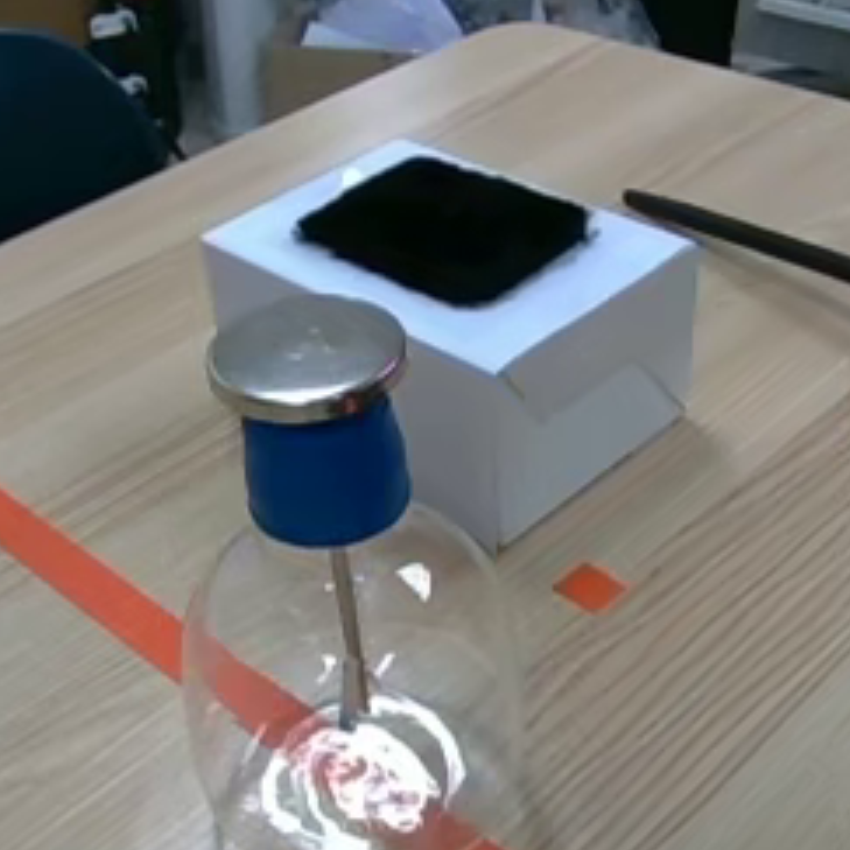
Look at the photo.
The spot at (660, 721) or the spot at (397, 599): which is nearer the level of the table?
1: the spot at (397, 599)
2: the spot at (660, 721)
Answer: 2
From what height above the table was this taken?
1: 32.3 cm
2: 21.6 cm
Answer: 1
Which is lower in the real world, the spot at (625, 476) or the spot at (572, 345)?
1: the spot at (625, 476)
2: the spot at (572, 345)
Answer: 1
